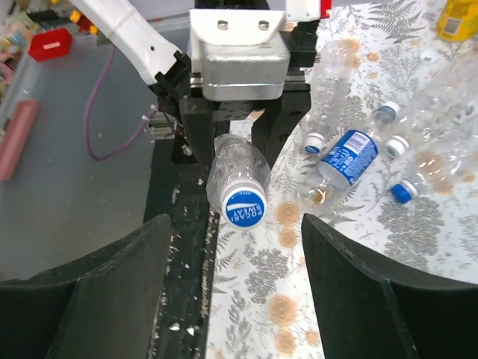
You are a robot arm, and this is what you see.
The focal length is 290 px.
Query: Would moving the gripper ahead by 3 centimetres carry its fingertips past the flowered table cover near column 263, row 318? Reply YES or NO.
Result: NO.
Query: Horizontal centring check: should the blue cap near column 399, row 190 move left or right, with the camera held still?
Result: left
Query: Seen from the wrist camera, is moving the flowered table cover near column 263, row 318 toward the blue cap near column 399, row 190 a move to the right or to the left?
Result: right
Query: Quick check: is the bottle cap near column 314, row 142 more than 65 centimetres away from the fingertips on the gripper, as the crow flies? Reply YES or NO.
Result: NO.
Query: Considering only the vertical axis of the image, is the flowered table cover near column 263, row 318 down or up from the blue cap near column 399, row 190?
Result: down
